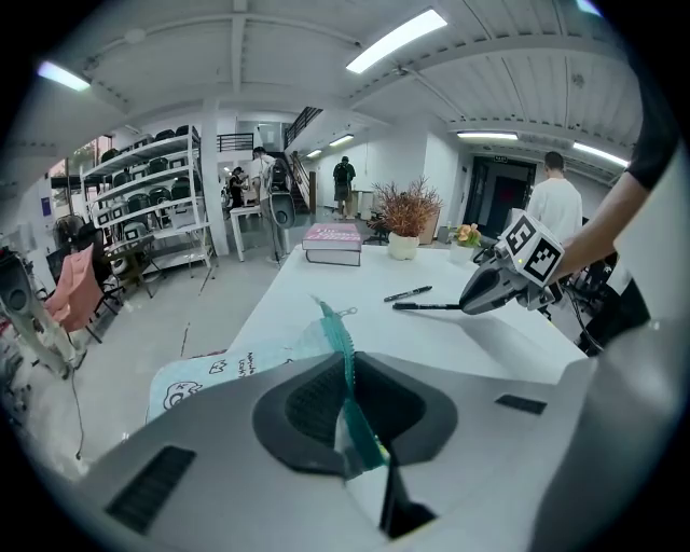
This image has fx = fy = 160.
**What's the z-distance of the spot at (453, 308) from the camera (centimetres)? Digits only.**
28.1

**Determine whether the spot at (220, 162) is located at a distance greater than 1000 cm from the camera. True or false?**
False

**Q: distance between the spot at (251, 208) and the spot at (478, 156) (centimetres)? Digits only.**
577.6

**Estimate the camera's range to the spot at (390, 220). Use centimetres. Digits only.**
47.4

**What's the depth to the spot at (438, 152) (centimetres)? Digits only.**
262.0

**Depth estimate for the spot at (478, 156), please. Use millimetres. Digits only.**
3235

